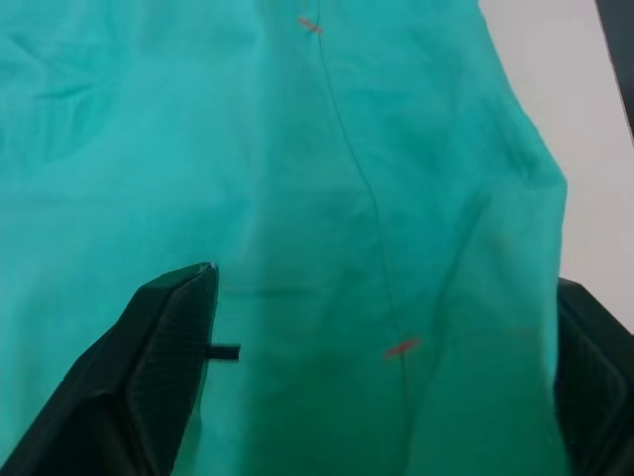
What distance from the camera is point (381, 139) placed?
11.3 cm

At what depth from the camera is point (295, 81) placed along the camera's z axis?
0.121m

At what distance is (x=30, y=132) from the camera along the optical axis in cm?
13.4

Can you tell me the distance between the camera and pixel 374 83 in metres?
0.119

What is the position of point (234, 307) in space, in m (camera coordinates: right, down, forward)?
(-0.021, 0.017, 0.101)

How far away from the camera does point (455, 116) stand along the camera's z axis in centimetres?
10.6

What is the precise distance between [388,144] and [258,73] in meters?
0.048

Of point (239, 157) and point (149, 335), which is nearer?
point (149, 335)

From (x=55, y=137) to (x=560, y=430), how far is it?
0.546ft

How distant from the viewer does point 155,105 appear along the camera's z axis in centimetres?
12.8

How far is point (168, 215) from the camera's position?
11.2cm

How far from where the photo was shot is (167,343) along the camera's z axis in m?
0.072

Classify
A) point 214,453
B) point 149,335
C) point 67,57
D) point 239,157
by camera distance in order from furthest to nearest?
1. point 67,57
2. point 239,157
3. point 214,453
4. point 149,335

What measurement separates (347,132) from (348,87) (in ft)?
0.052

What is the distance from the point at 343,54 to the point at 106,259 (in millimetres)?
95

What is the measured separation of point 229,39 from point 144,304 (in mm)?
99

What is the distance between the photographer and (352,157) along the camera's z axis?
4.42 inches

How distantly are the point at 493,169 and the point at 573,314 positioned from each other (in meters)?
0.039

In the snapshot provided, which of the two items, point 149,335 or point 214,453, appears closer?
point 149,335

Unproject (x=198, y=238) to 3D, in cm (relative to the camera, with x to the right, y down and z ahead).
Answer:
(-3.3, -0.1, 10.9)

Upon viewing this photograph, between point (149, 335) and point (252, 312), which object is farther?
point (252, 312)

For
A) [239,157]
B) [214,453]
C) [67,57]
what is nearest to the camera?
[214,453]

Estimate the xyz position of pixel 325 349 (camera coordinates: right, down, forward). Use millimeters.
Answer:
(2, 27, 96)
